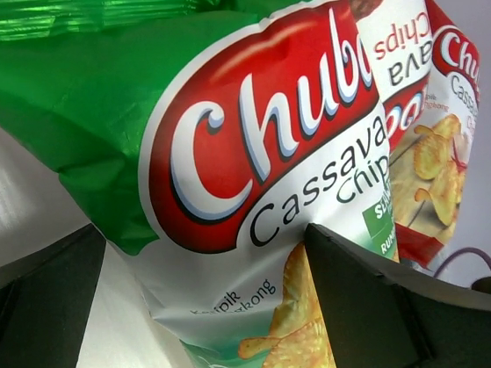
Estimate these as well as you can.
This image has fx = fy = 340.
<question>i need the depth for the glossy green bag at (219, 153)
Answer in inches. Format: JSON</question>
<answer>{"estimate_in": 4.0}</answer>
